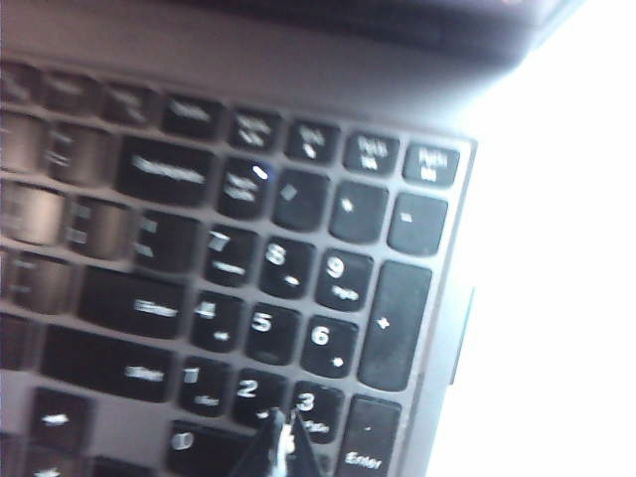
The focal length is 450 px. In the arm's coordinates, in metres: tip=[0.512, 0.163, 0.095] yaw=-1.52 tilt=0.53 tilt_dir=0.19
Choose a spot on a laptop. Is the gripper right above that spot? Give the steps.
Laptop: pixel (237, 176)
Going straight down, the gripper lands at: (299, 372)
Error right in the picture: about -0.017 m
Error up in the picture: about 0.052 m
Picture right, in the arm's axes = (cos(yaw), sin(yaw)) = (cos(-1.52), sin(-1.52)) = (0.051, -0.999)
Picture up, in the arm's axes = (-sin(yaw), cos(yaw)) = (0.999, 0.051)
Move = error right * picture right + error up * picture up = -0.017 * (0.051, -0.999) + 0.052 * (0.999, 0.051) = (0.051, 0.020) m
Goal = tip + move = (0.512, 0.163) + (0.051, 0.020) = (0.563, 0.183) m
Distance to move = sqrt(0.051^2 + 0.020^2) = 0.055 m
Lined up (within 0.02 m)? 0.055 >= 0.02, so no
